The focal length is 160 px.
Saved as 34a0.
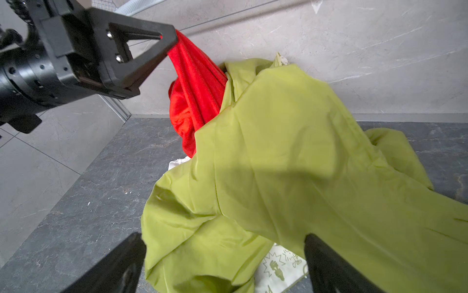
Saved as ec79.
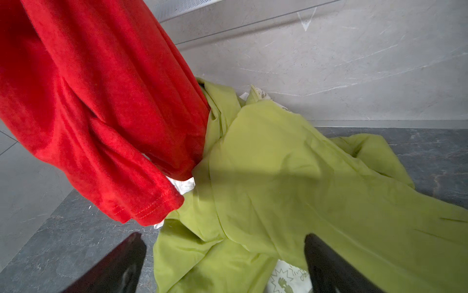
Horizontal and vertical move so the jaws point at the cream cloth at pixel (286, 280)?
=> Right by 91 mm, down by 176 mm
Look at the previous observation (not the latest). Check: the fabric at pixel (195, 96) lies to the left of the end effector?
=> Yes
